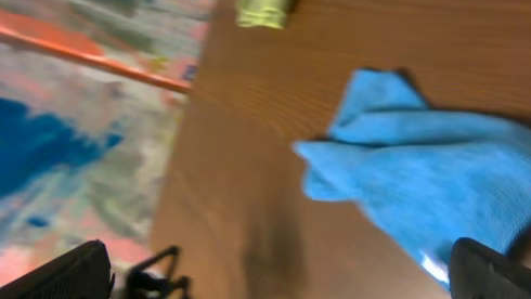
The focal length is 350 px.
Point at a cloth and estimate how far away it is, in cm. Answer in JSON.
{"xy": [452, 176], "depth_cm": 28.2}
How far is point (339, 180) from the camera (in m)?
0.391
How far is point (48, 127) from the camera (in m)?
1.063
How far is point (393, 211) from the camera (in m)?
0.335
